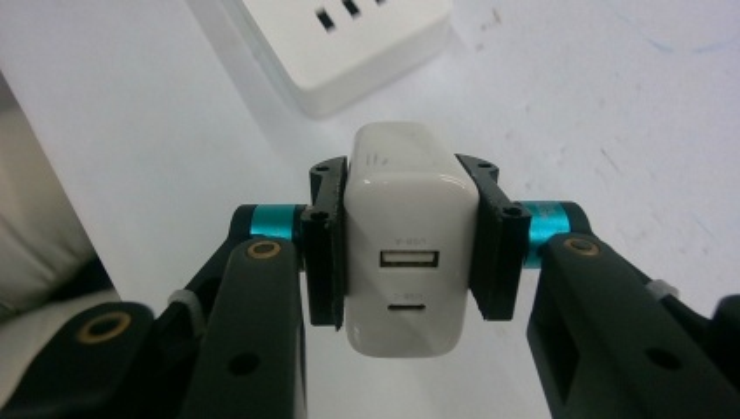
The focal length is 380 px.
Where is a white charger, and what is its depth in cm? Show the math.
Pixel: (409, 192)
Edge pixels: (348, 240), (472, 240)
Size in pixels = 472 − 348 = 124 px
Physical size ≈ 3.0 cm
Distance from the camera = focal length × physical size / size in pixels = 380 × 3.0 / 124 = 9.2 cm
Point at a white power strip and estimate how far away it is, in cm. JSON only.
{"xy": [341, 46], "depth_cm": 17.2}
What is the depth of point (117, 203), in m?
0.191
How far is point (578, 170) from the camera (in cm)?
18.6
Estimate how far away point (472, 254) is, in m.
0.096
